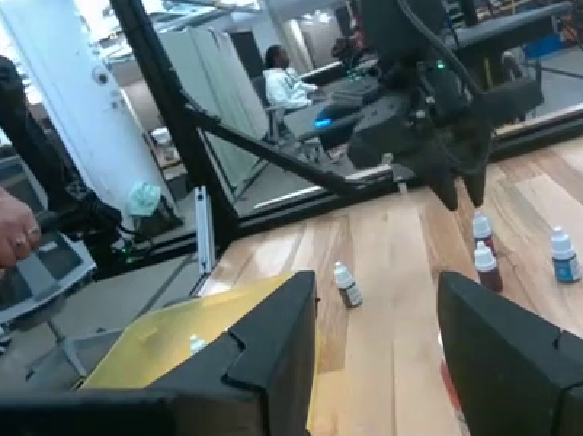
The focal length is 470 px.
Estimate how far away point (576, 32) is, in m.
3.860
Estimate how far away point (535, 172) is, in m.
0.655
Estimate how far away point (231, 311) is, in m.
0.465
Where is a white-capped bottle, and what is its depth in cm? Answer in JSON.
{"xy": [348, 287], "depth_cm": 47.6}
